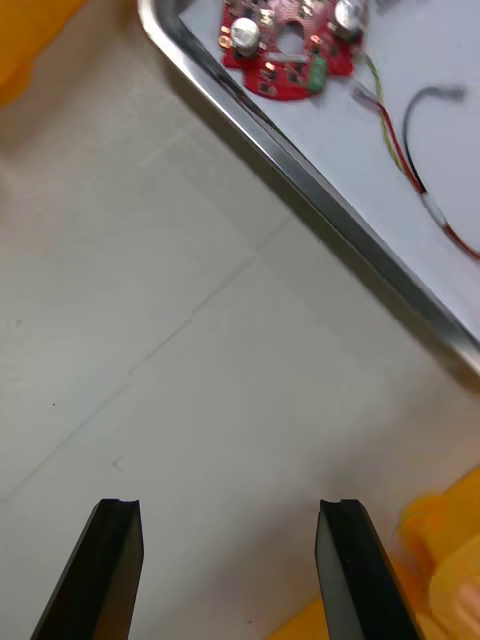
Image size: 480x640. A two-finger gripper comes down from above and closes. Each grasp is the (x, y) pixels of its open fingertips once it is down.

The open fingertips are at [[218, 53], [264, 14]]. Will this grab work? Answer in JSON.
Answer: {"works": true}

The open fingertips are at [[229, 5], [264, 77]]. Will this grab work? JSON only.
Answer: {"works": true}

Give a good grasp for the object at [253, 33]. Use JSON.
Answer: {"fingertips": [[214, 45], [277, 40]]}

